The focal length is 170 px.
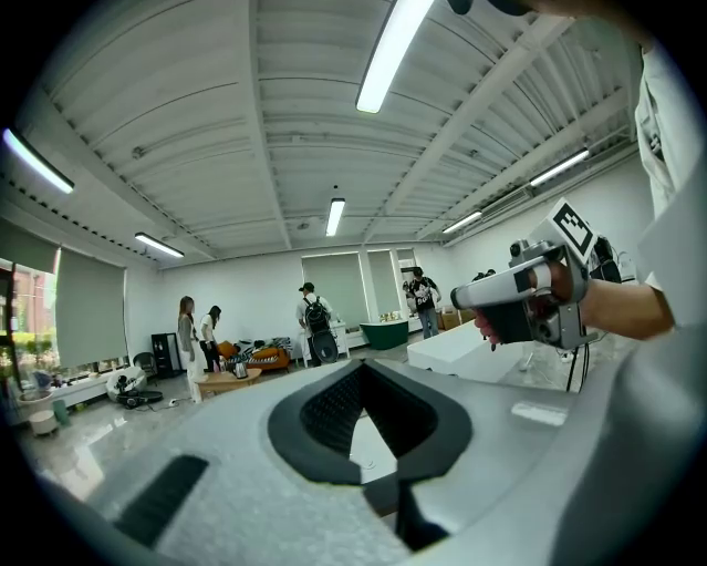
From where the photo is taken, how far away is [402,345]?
12.306 ft

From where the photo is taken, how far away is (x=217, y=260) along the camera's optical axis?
3.554m

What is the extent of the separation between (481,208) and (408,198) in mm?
2258

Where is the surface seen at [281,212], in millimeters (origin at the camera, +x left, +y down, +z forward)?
(1133, -1106, 2399)

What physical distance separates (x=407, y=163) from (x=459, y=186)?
1.352 meters

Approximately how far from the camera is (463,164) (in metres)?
1.920

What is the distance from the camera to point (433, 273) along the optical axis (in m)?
4.854

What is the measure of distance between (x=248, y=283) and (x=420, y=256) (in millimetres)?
4845

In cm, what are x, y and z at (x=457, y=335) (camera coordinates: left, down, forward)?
(-128.9, 65.6, 183.0)

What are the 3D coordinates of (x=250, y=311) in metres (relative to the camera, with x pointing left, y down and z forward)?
(2.443, 0.688, 3.618)

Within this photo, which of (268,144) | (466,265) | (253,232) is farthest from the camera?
(466,265)

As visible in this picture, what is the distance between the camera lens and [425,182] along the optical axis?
237.2 cm

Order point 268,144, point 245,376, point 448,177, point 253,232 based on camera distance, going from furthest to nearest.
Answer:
point 253,232 → point 448,177 → point 245,376 → point 268,144

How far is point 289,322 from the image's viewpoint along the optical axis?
3.822 m

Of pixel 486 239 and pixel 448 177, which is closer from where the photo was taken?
pixel 448 177

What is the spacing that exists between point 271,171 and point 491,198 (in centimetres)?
436.5

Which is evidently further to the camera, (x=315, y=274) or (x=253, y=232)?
(x=315, y=274)

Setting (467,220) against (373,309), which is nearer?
(467,220)

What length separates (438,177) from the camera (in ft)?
7.403

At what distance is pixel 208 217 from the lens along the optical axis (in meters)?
2.168

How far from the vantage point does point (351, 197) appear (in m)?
2.602

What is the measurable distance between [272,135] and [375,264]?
12.889 feet

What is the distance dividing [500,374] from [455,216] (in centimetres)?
350.3
